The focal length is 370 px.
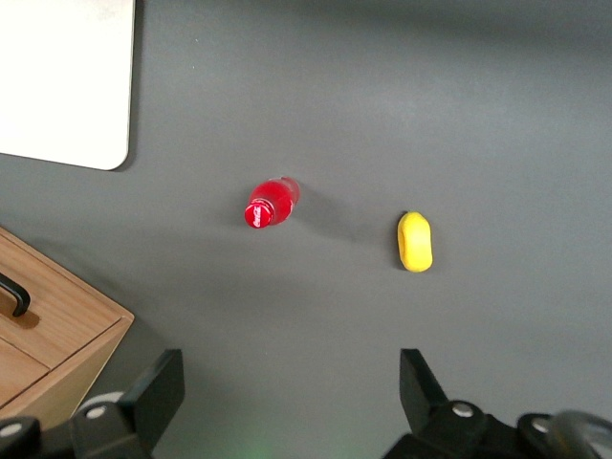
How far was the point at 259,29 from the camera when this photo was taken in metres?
0.49

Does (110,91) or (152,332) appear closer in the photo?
(110,91)

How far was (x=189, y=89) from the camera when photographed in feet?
1.68

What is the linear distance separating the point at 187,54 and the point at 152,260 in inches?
12.08

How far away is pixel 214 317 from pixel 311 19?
45.8 centimetres

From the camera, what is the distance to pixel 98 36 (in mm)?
502

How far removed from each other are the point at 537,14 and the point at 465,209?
26.7cm

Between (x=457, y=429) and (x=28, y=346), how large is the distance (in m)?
0.51

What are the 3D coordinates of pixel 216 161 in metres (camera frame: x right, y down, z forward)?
(-0.136, -0.100, 0.533)

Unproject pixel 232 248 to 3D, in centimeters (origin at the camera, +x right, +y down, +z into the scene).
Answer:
(-11.7, 2.8, 55.9)

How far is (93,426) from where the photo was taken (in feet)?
0.30

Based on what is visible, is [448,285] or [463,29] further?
[448,285]

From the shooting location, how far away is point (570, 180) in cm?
51.6

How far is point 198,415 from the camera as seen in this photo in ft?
2.05

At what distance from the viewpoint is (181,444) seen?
63.8cm

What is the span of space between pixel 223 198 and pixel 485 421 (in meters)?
0.49

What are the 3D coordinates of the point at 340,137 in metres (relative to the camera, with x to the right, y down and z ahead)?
(0.043, -0.130, 0.517)

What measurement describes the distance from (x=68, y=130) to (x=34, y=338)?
0.29m

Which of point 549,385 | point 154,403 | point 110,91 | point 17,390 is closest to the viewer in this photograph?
point 154,403

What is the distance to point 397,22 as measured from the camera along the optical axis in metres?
0.48

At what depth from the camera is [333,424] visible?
2.020 feet

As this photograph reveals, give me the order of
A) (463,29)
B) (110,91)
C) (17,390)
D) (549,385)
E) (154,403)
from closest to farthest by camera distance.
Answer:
(154,403)
(17,390)
(463,29)
(110,91)
(549,385)

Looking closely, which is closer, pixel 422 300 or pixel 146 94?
pixel 146 94
